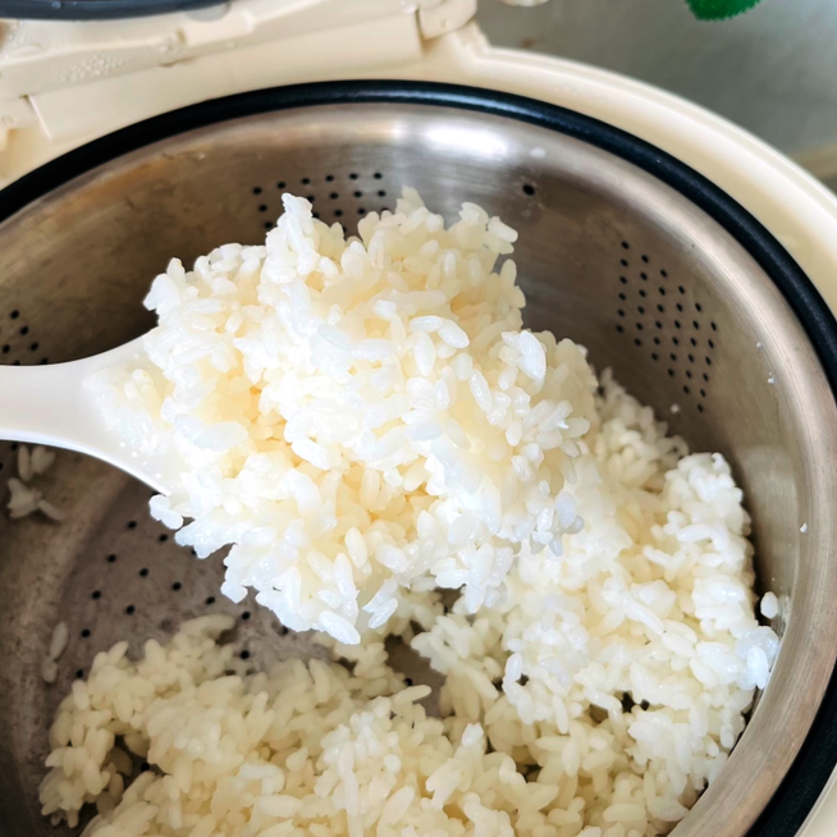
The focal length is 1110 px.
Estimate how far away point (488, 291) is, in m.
0.189
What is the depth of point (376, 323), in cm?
17.4
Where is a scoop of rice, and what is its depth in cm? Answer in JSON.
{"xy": [357, 414], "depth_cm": 17.0}
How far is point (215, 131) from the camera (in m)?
0.219
